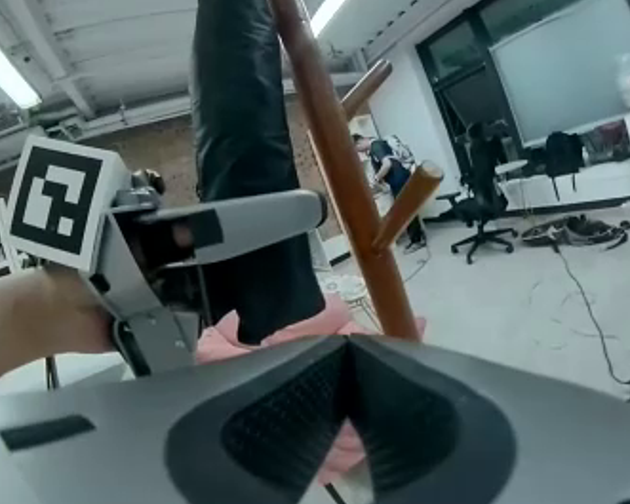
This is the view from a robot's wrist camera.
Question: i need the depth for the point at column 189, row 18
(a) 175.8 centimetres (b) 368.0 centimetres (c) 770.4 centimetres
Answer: a

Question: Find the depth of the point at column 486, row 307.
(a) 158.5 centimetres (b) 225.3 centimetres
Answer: a

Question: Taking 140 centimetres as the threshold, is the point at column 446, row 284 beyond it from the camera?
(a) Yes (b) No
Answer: a

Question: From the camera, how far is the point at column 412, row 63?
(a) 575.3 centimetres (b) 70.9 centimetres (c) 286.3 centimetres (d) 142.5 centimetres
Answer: c

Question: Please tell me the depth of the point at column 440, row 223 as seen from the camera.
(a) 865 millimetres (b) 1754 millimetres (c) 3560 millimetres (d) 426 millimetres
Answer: c

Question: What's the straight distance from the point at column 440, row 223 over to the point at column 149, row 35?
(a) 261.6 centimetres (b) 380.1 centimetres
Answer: b

